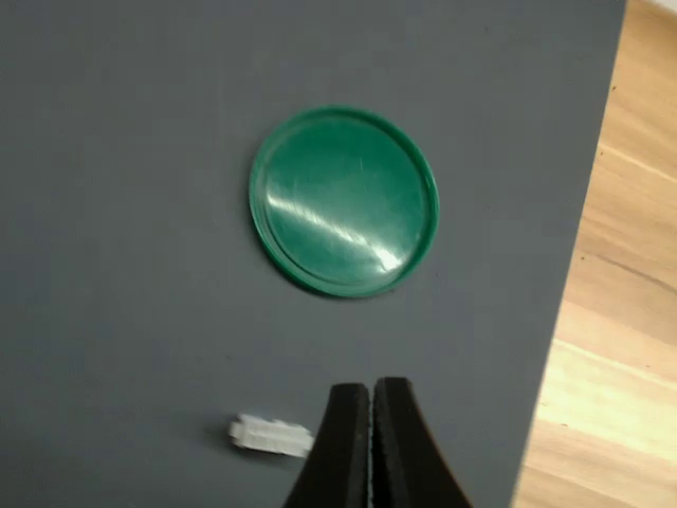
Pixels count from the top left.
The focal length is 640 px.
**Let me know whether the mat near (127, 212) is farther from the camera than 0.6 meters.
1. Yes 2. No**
2. No

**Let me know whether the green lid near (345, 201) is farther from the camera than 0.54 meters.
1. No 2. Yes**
1. No

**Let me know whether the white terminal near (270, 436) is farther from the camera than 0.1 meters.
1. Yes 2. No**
1. Yes

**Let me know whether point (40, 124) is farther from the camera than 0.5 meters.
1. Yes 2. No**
2. No

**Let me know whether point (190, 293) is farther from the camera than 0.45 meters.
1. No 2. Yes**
1. No

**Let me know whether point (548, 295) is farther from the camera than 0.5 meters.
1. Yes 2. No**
2. No

